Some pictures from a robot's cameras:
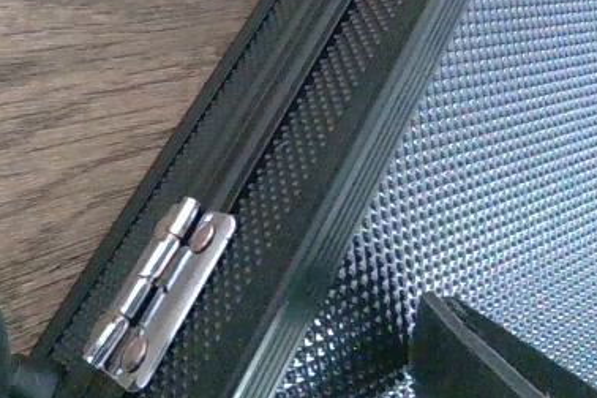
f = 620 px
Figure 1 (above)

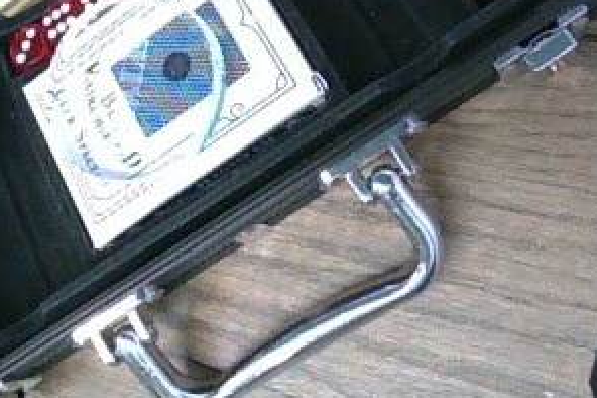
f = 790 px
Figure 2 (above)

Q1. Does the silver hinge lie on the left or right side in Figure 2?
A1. right

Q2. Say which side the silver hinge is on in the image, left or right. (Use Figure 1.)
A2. left

